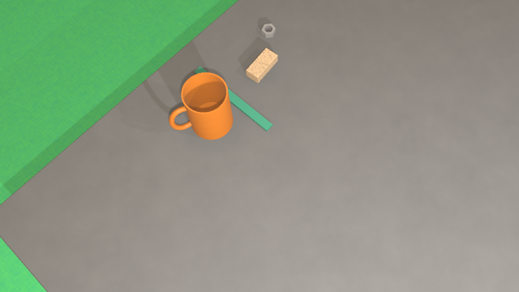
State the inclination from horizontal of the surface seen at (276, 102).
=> 0°
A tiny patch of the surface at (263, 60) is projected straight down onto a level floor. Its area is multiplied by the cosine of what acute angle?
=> 0°
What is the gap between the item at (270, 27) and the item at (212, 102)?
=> 17.6 cm
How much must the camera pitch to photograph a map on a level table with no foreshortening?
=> 23°
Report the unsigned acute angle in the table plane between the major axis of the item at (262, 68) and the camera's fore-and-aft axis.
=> 43°
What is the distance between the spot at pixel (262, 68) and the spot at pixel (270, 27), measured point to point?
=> 11.0 cm
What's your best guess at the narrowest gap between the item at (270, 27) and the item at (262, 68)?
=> 3.8 cm
